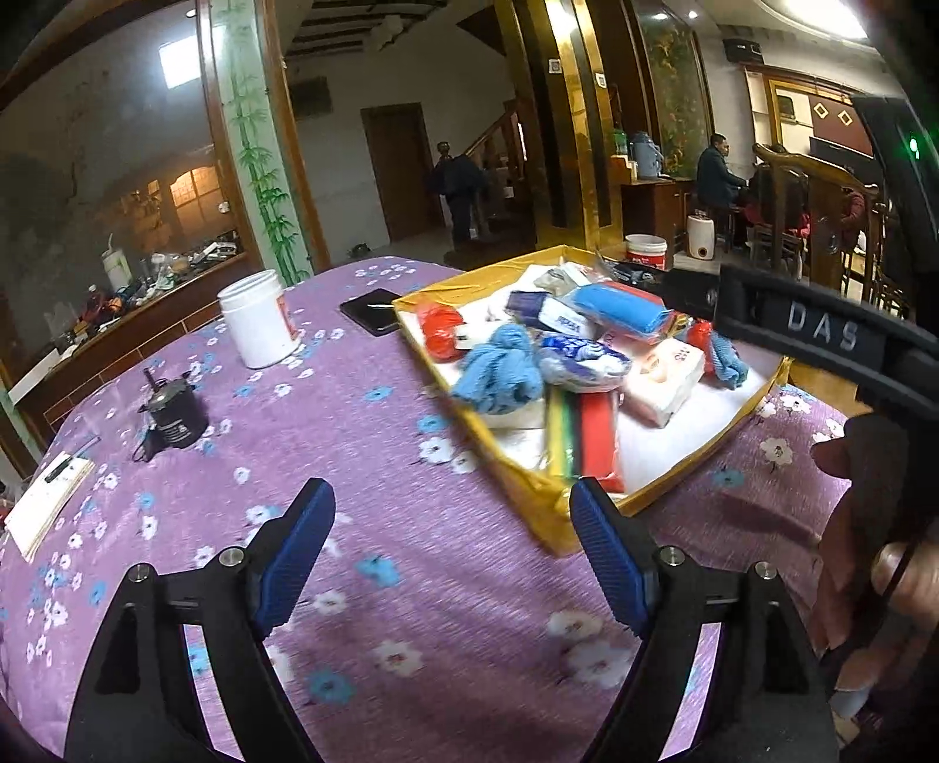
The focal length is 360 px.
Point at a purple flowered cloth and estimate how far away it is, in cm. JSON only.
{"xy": [435, 637], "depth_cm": 13.5}
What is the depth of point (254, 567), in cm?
6.6
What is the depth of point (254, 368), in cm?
42.2
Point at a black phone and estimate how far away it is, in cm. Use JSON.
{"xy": [370, 311], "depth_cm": 48.2}
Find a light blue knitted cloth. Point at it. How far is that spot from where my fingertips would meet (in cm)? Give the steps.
Where the fingertips would meet: pixel (449, 479), depth ~ 13.1 cm
Light blue knitted cloth: pixel (500, 380), depth ~ 20.0 cm
Forward = object depth - fingertip depth = 20.0 - 13.1 = 6.9 cm
Right of the fingertips ~ 2.8 cm
Down from the fingertips ~ -3.7 cm
Distance = sqrt(forward**2 + right**2 + down**2) = sqrt(6.9**2 + 2.8**2 + (-3.7)**2) = 8.3 cm
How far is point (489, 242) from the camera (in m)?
3.03
